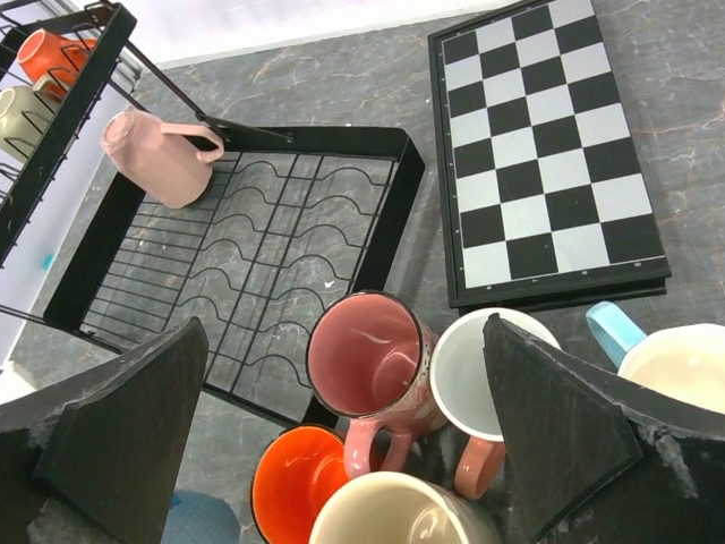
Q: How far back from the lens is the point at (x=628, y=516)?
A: Around 74 millimeters
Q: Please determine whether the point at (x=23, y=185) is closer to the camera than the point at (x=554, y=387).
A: No
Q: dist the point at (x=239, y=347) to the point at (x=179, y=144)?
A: Around 253 millimeters
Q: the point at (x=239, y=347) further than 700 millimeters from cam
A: No
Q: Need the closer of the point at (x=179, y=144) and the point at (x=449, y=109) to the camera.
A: The point at (x=449, y=109)
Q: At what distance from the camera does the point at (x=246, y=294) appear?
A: Around 517 millimeters
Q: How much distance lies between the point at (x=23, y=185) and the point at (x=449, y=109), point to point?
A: Around 371 millimeters
